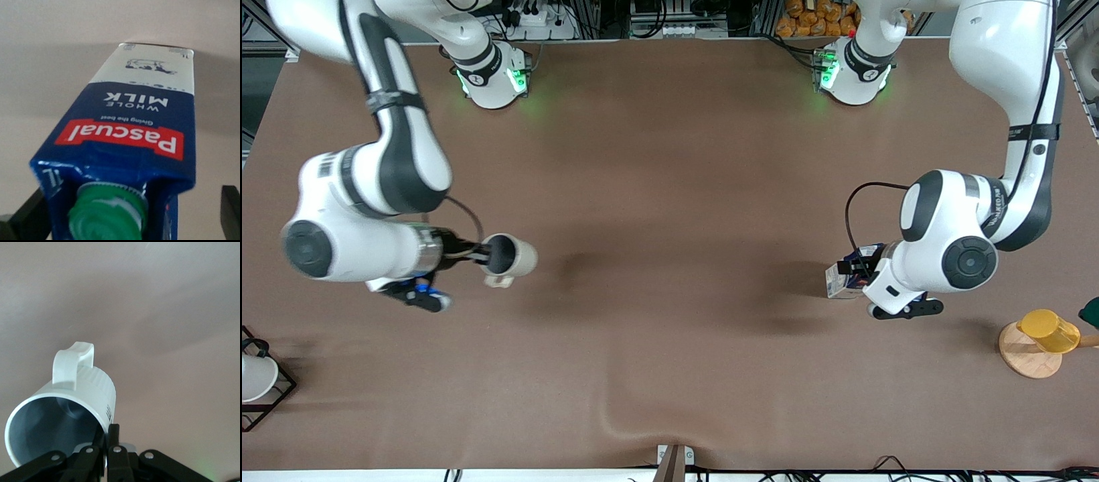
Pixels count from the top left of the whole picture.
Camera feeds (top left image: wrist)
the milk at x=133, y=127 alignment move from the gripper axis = 0 mm left / 50 mm up
